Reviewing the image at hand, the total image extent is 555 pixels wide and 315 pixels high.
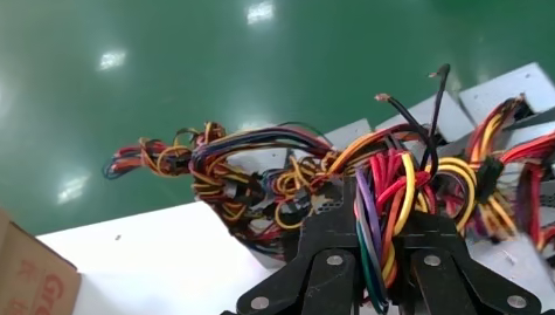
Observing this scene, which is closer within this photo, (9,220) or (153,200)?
(9,220)

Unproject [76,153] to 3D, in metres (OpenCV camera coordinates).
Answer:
(-0.733, -0.009, 1.979)

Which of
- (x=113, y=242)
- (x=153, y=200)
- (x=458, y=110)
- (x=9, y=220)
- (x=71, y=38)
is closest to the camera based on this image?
(x=458, y=110)

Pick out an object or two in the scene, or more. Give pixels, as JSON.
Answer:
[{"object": "wires", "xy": [388, 191]}]

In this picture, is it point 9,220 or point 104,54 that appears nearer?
point 9,220

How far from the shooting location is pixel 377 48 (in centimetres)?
175.2

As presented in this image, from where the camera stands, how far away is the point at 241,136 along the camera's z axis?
1.670 ft

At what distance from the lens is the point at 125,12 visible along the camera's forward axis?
2457 millimetres

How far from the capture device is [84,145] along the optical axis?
6.526 ft

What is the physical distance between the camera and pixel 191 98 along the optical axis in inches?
76.28

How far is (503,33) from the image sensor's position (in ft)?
5.230

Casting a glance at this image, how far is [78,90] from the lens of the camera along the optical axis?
2.208 metres

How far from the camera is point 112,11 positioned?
2502 mm

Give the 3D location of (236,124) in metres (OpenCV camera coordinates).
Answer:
(-0.133, -0.109, 1.778)

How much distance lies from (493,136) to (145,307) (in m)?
0.503

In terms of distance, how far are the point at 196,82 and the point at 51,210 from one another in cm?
67.7

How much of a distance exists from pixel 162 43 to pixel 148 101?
321 millimetres

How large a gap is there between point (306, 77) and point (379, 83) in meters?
0.266
